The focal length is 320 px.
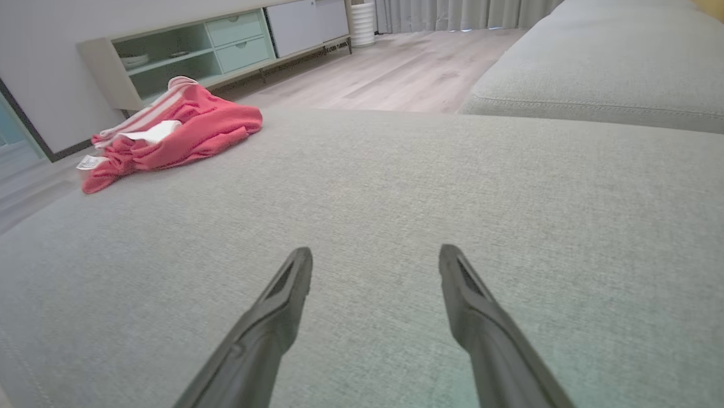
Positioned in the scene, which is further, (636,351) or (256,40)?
(256,40)

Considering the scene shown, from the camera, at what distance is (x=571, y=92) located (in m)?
0.513

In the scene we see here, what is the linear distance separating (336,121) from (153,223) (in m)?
0.251

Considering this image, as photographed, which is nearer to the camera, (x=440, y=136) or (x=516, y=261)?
(x=516, y=261)

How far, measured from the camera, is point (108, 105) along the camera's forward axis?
76.48 inches

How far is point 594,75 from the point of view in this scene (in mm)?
527

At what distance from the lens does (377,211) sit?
0.786 feet

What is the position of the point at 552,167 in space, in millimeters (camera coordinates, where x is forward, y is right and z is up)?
(250, 153, 29)

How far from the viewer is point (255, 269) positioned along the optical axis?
216 mm

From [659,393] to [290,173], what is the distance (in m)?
0.299

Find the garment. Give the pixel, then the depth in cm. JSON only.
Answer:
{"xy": [173, 134], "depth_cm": 37.6}

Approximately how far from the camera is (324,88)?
2.202 meters

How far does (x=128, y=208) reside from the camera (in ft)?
1.077

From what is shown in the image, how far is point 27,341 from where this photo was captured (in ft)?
0.732

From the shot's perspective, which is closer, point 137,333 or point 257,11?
point 137,333

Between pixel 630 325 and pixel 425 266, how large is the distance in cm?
10.3

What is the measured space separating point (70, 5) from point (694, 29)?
8.576ft

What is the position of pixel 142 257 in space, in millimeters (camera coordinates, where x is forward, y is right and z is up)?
(258, -181, -44)
